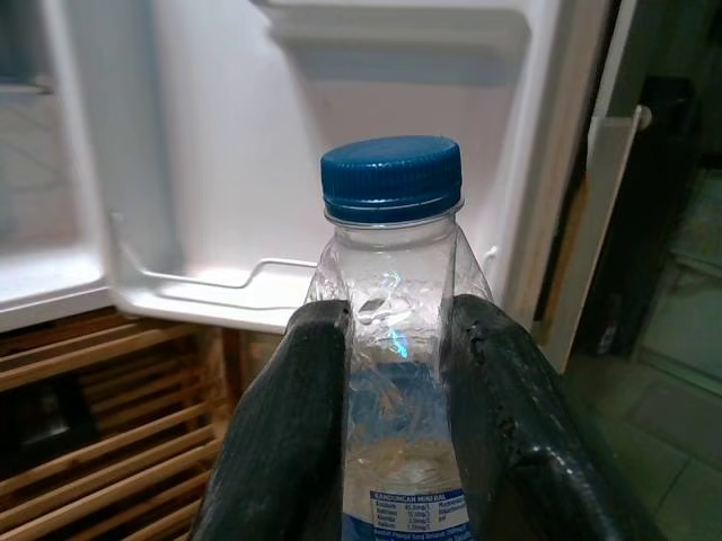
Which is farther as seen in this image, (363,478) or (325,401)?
(363,478)

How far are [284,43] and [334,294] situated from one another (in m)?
0.271

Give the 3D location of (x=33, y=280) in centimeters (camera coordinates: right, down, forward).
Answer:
(-32.9, 1.5, 45.5)

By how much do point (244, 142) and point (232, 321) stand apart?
13.6 cm

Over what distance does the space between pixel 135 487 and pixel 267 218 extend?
42.1 centimetres

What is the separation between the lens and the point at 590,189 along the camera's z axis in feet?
0.992

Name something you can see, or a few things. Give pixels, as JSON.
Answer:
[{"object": "water bottle", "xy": [390, 339]}]

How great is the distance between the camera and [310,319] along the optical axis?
0.271ft

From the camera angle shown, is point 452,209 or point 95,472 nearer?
point 452,209

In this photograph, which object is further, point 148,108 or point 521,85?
point 148,108

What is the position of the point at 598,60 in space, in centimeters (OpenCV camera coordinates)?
(13.4, -11.6, 25.6)

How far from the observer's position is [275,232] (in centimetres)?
36.5

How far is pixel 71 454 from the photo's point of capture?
0.539m

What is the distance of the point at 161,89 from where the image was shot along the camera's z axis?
0.350 meters

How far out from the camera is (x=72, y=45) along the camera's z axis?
1.021 feet

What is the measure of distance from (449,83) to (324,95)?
0.288ft

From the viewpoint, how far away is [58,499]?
0.500 m

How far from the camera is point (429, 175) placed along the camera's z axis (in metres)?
0.085
